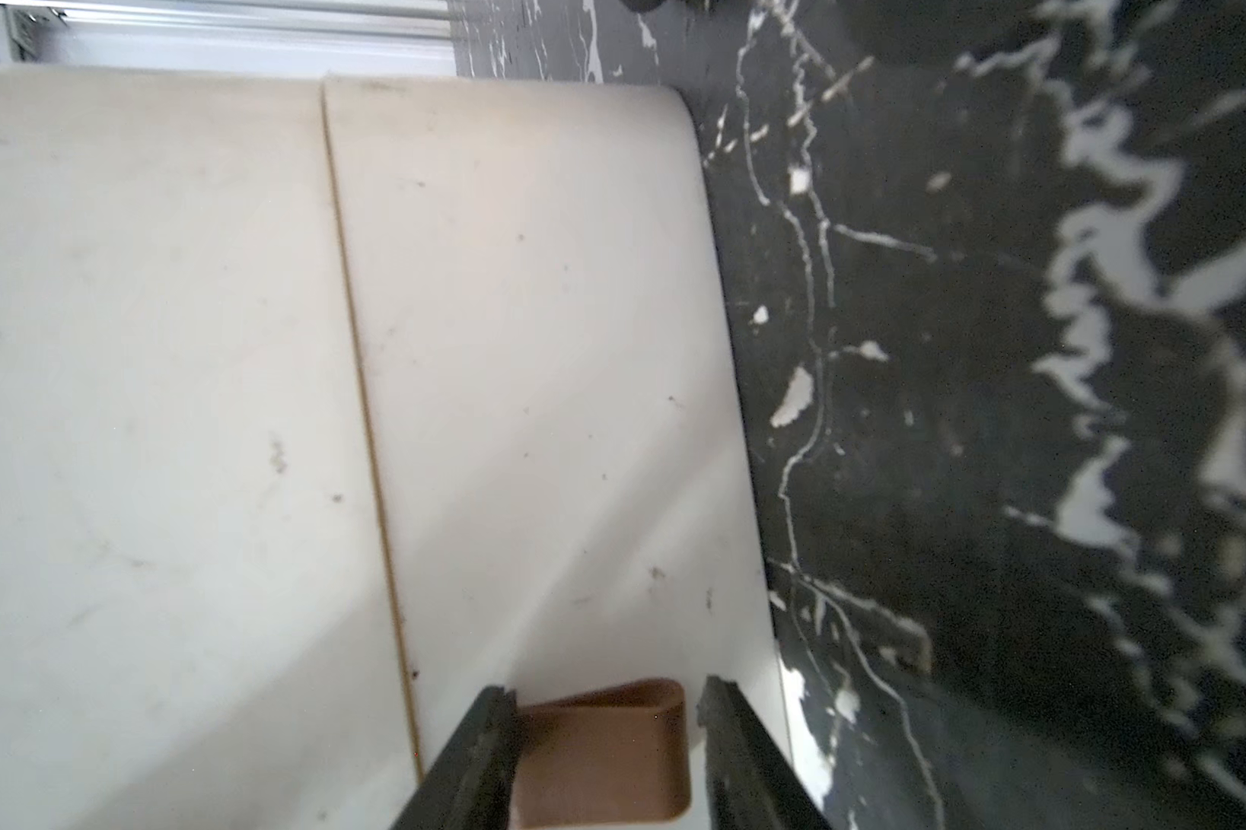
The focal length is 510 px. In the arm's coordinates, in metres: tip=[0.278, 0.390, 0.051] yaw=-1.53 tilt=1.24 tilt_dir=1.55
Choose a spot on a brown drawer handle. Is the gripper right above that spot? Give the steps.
Brown drawer handle: at (604, 754)
Spot straight below the gripper: (614, 709)
Offset right in the image ≈ 0.007 m
Offset up in the image ≈ 0.001 m
Image right, in the arm's axes = (cos(yaw), sin(yaw)) = (cos(-1.53), sin(-1.53)) = (0.041, -0.999)
Image up, in the arm's axes = (-sin(yaw), cos(yaw)) = (0.999, 0.041)
Move = offset right * image right + offset up * image up = 0.007 * (0.041, -0.999) + 0.001 * (0.999, 0.041) = (0.001, -0.007) m
New position = tip + move = (0.278, 0.390) + (0.001, -0.007) = (0.279, 0.383) m
Length of the move = sqrt(0.001^2 + (-0.007)^2) = 0.007 m
Lined up (within 0.02 m)? 0.007 < 0.02, so yes
